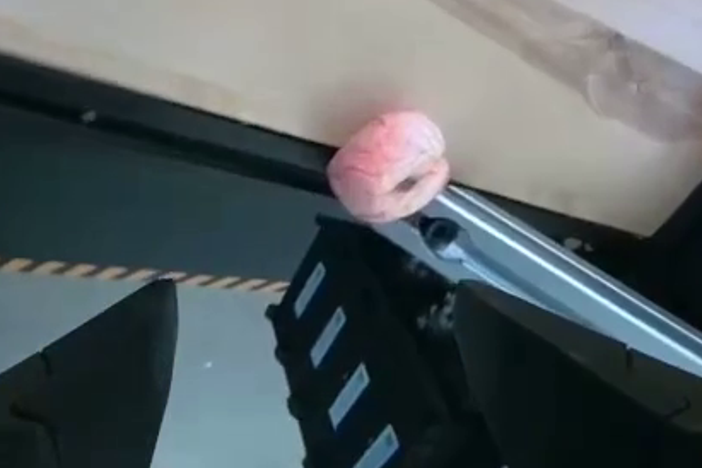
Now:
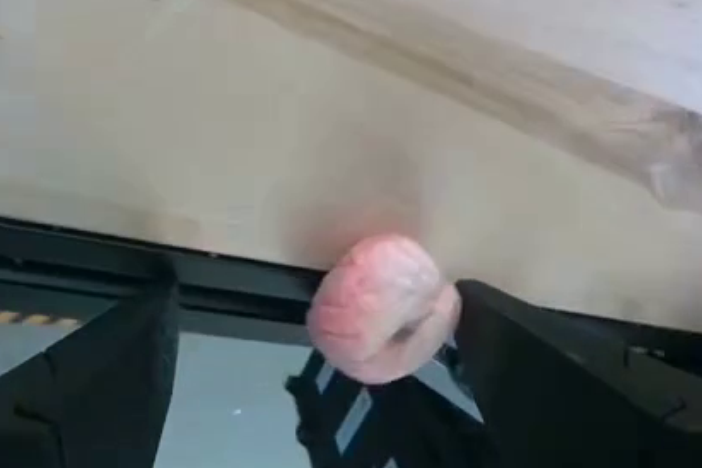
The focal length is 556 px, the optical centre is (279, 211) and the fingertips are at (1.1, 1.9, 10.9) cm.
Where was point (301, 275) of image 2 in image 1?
[316, 149]
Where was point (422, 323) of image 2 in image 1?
[423, 178]
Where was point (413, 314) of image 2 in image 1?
[419, 169]
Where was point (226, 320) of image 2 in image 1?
[249, 183]
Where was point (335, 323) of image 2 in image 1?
[361, 164]
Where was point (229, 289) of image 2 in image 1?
[256, 154]
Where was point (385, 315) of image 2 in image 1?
[400, 164]
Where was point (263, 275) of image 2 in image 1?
[286, 146]
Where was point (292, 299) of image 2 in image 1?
[308, 168]
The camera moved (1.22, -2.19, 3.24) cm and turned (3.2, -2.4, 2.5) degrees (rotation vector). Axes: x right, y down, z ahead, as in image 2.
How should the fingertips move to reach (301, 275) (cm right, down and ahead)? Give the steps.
Match in image 1: (316, 149)
Lens distortion: small
Without the rotation = (316, 149) rotated by (-3.2, 2.4, -2.5) degrees = (337, 178)
Shift in y = 178 - 275 = -97 px
Pixels from centre = 178 - 211 = -33 px
Depth = (focal length · move down - pixels from centre · move ahead) / shift = (556 · (-2.19) - (-33) · 3.24) / (-97) = (-1217.64 - (-106.92)) / (-97) = -1110.72 / (-97) = 11.5 cm
Right of the camera = (x - centre x) · depth / focal length = (301 - 279) · 11.5 / 556 = 0.5 cm
Down from the camera = (y - centre y) · depth / focal length = (275 - 211) · 11.5 / 556 = 1.3 cm
Offset = (right, down, depth) - fingertips = (0.5, 1.3, 11.5) - (1.1, 1.9, 10.9) = (-0.6, -0.6, 0.6) cm
Between the fingers? maybe
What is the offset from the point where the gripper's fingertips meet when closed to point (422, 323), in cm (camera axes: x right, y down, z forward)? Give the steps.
Match in image 1: (423, 178)
Lens distortion: small
Without the rotation = (423, 178) rotated by (-3.2, 2.4, -2.5) degrees = (447, 202)
Shift in y = 202 - 323 = -121 px
Pixels from centre = 202 - 211 = -9 px
Depth = (focal length · move down - pixels from centre · move ahead) / shift = (556 · (-2.19) - (-9) · 3.24) / (-121) = (-1217.64 - (-29.16)) / (-121) = -1188.48 / (-121) = 9.8 cm
Right of the camera = (x - centre x) · depth / focal length = (422 - 279) · 9.8 / 556 = 2.5 cm
Down from the camera = (y - centre y) · depth / focal length = (323 - 211) · 9.8 / 556 = 2.0 cm
Offset = (right, down, depth) - fingertips = (2.5, 2.0, 9.8) - (1.1, 1.9, 10.9) = (1.4, 0.1, -1.1) cm
Between the fingers? yes
